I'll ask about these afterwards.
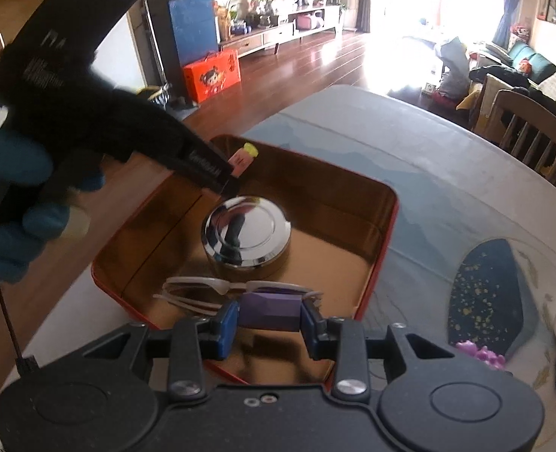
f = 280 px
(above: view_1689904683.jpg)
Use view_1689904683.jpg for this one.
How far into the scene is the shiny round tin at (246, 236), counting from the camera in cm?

22.4

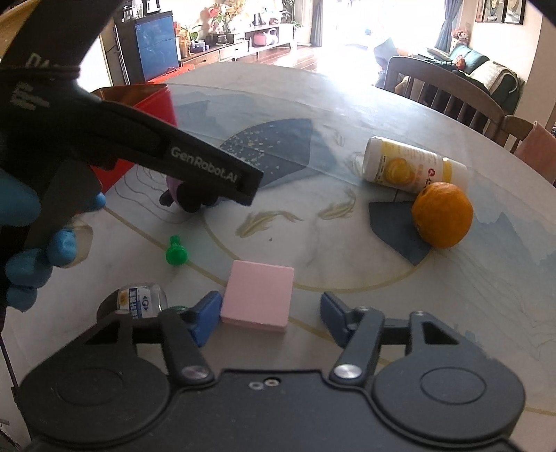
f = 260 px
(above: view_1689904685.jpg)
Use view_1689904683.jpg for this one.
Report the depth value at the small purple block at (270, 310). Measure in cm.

14.2

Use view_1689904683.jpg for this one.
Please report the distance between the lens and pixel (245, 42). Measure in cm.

213.2

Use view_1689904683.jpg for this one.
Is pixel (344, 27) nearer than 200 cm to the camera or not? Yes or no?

No.

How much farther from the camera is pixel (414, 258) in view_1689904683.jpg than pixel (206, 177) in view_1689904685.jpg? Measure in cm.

13.4

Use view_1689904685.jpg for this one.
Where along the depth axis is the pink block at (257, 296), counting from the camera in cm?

15.6

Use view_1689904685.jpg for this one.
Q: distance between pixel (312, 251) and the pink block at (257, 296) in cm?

5.7

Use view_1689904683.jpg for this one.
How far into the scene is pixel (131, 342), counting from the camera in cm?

7.3

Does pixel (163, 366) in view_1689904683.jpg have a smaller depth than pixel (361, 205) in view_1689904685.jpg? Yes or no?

Yes.

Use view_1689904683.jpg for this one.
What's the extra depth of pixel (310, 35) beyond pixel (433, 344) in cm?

306.4

